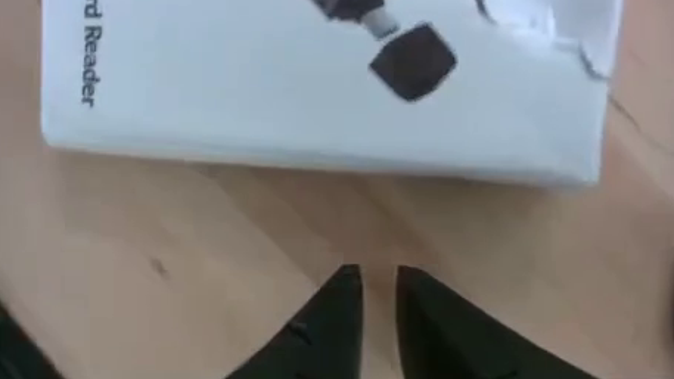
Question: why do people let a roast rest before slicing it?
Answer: resting helps the meat hold on to its juices when it's cut.

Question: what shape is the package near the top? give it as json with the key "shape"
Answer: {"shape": "rectangular"}

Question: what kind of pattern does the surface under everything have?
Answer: it has a light wood grain with some darker streaks.

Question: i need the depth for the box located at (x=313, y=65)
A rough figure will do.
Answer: 0.08 m

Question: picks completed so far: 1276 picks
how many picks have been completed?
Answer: 1276 picks

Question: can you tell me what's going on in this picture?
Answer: a white card reader box with a torn corner lies on a light wooden surface, with two dark gripper fingertips pointing at it from below.

